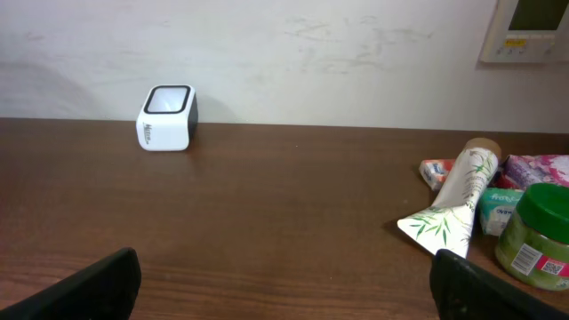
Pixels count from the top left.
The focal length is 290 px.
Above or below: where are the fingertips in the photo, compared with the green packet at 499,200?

below

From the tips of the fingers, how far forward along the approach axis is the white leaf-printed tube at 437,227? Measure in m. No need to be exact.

approximately 0.18 m

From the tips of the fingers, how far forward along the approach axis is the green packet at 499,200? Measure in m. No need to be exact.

approximately 0.23 m

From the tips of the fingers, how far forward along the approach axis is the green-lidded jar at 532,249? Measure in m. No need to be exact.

approximately 0.14 m

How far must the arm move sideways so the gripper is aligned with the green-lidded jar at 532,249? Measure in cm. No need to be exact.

23 cm right

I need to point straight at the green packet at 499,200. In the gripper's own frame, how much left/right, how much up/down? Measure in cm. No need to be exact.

27 cm right, then 12 cm down

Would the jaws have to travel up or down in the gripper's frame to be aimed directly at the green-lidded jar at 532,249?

down

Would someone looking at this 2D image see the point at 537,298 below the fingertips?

yes

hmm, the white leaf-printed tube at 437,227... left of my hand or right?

right

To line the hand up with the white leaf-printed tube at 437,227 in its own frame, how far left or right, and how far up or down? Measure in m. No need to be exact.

0.17 m right, then 0.13 m down

